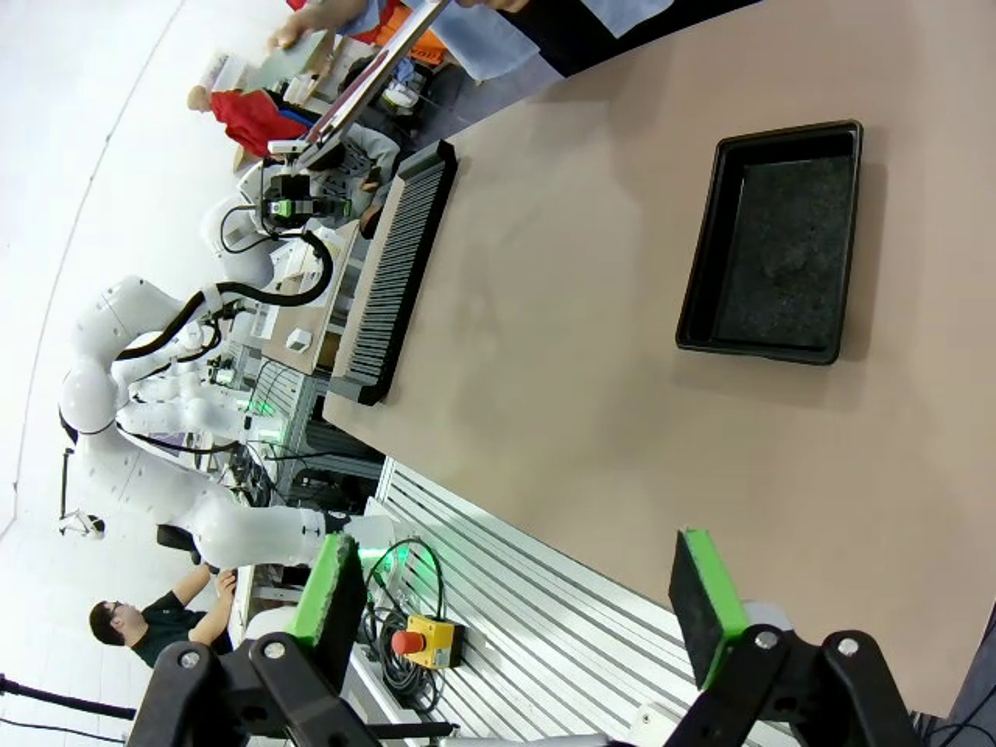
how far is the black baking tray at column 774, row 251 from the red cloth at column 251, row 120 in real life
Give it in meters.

Roughly 3.542 meters.

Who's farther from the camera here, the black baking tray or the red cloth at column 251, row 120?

The red cloth, it's more distant.

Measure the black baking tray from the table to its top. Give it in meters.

It stands 0.030 meters high.

